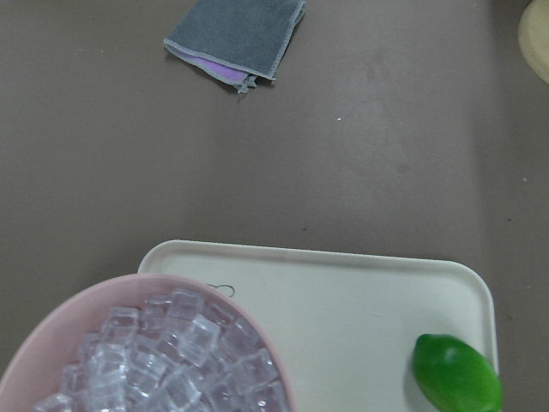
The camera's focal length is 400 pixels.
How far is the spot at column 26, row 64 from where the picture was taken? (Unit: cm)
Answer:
approx. 46.8 cm
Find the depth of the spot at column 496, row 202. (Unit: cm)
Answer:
approx. 36.3 cm
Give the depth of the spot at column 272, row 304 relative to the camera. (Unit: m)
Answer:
approx. 0.352 m
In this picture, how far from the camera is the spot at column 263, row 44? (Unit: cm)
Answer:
approx. 43.7 cm
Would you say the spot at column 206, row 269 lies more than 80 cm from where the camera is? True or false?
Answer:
false
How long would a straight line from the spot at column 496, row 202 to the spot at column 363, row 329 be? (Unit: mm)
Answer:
approx. 169 mm
